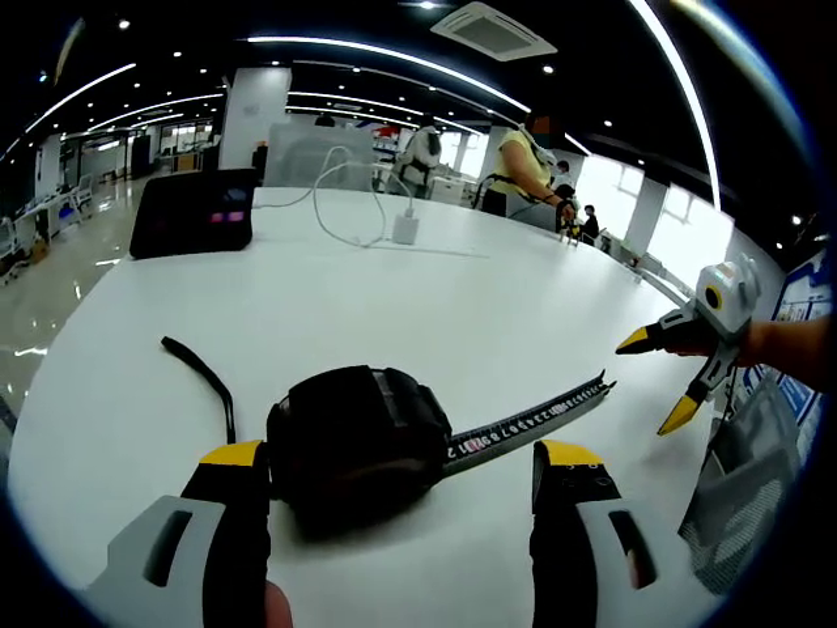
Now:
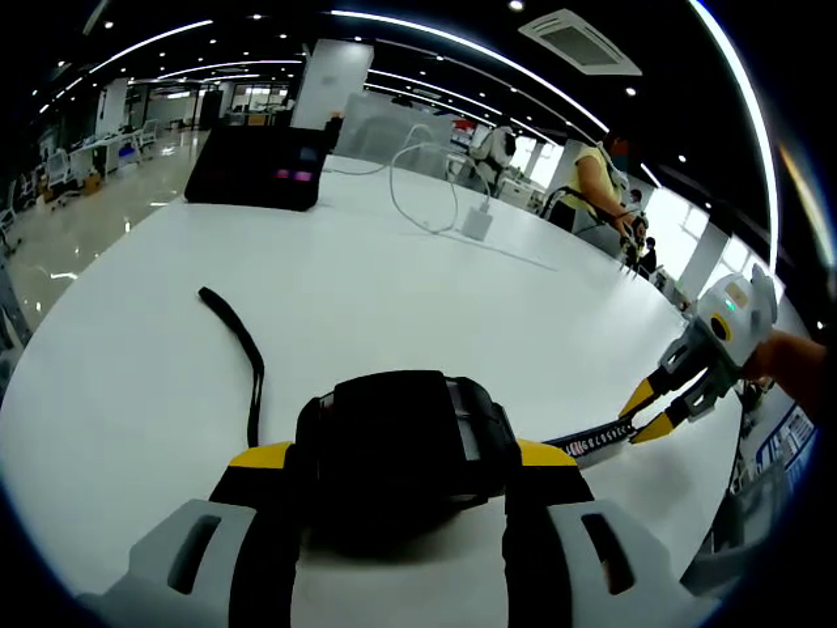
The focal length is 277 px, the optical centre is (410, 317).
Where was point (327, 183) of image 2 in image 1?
[258, 219]
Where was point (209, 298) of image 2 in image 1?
[172, 346]
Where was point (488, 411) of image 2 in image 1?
[412, 389]
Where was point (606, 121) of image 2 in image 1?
[527, 102]
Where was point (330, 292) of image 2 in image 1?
[276, 321]
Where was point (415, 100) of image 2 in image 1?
[337, 115]
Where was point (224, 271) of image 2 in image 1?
[179, 318]
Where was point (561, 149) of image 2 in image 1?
[486, 138]
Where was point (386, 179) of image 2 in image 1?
[311, 206]
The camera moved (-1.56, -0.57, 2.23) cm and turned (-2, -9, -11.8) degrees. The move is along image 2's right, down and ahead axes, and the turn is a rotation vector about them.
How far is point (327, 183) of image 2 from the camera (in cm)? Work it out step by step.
Same point in image 1: (258, 219)
Lens distortion: too large to triangulate
Estimated depth ≈ 52.9 cm
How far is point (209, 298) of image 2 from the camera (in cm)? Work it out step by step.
Same point in image 1: (172, 346)
Lens distortion: too large to triangulate
Estimated depth ≈ 18.5 cm
